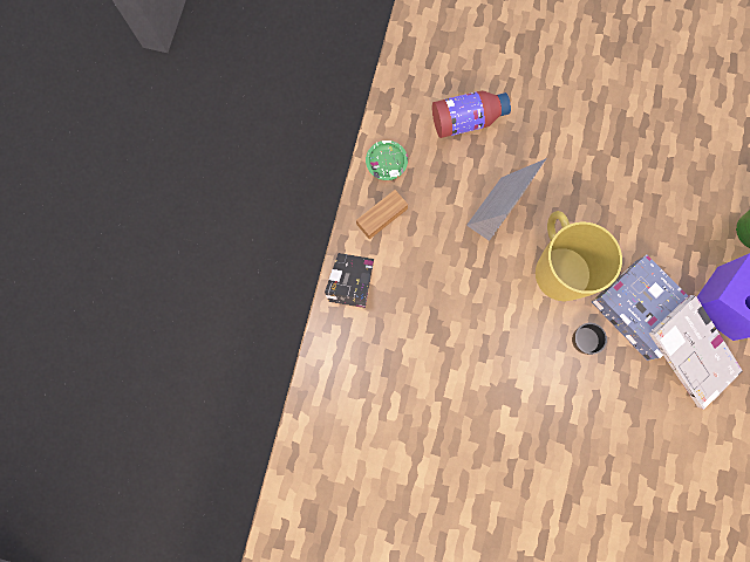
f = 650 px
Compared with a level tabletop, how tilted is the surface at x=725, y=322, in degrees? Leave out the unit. 90
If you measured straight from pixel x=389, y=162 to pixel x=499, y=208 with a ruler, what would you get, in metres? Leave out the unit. 0.19
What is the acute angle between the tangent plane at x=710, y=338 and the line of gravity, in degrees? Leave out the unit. 65
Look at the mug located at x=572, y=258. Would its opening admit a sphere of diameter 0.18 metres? No
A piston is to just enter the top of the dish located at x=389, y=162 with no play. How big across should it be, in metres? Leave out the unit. 0.05
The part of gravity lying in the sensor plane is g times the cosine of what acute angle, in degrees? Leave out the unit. 79
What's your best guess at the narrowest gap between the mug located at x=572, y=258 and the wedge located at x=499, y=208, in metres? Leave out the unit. 0.05
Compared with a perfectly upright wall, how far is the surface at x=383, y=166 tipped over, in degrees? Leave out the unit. 89
